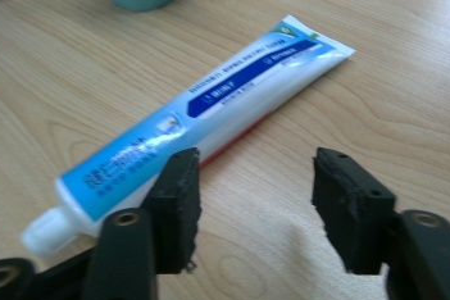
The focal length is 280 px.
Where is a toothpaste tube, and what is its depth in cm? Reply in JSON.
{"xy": [201, 121], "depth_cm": 14.2}
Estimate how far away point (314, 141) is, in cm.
16.4
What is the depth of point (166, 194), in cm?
7.2
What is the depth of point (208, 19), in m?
0.231
